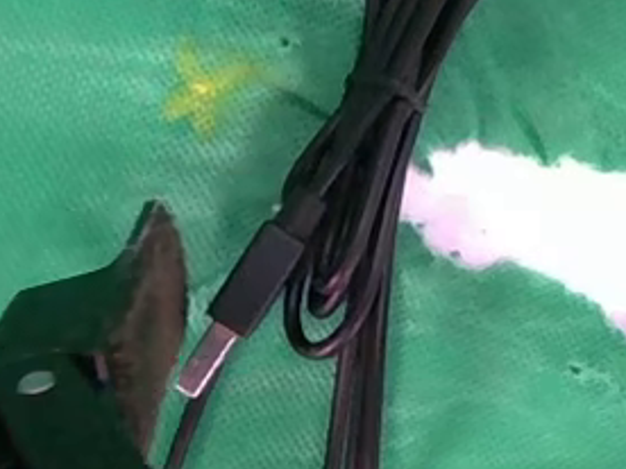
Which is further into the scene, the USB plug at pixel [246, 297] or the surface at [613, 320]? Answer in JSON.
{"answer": "surface at [613, 320]"}
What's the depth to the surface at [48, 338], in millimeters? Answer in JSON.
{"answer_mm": 119}
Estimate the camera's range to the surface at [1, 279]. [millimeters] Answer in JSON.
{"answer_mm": 176}
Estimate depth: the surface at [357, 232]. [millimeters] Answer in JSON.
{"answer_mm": 176}
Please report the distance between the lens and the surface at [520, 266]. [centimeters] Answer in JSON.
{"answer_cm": 19.4}
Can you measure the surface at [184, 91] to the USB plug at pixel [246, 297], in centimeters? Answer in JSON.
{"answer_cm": 3.9}
